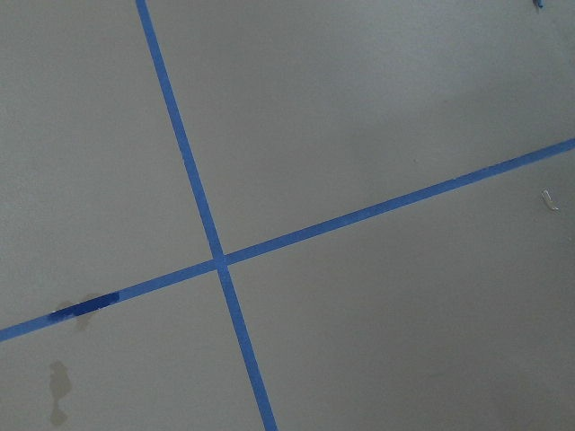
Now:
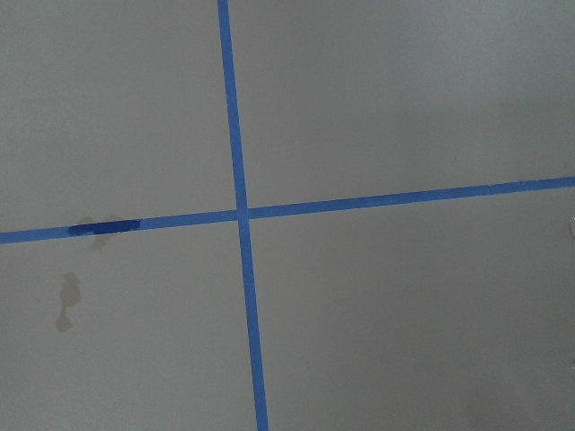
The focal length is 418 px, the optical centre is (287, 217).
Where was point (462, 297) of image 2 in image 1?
[458, 295]
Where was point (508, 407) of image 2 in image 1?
[537, 398]
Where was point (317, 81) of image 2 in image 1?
[265, 119]
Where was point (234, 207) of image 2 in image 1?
[211, 257]
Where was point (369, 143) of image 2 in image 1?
[328, 165]
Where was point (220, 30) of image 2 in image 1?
[163, 94]
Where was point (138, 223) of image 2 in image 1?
[117, 295]
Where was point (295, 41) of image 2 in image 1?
[236, 88]
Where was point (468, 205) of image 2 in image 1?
[439, 202]
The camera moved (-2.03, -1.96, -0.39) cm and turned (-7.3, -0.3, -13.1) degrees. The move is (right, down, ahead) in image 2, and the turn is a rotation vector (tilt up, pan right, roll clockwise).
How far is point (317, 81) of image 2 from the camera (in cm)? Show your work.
In image 1: (265, 119)
Lens distortion: small
Corrected for the turn = (265, 119) rotated by (7.3, 0.3, 13.1) degrees = (296, 59)
Shift in y = 59 − 81 = -22 px
Pixels from centre = 59 − 217 = -158 px
Depth = (focal length × move down − pixels from centre × move ahead) ÷ shift = (418 × (-1.96) − (-158) × (-0.39)) ÷ (-22) = (-819.28 − 61.62) ÷ (-22) = -880.9 ÷ (-22) = 40.0 cm
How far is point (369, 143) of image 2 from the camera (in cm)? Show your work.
In image 1: (328, 165)
Lens distortion: small
Corrected for the turn = (328, 165) rotated by (7.3, 0.3, 13.1) degrees = (348, 121)
Shift in y = 121 − 143 = -22 px
Pixels from centre = 121 − 217 = -96 px
Depth = (focal length × move down − pixels from centre × move ahead) ÷ shift = (418 × (-1.96) − (-96) × (-0.39)) ÷ (-22) = (-819.28 − 37.44) ÷ (-22) = -856.72 ÷ (-22) = 38.9 cm
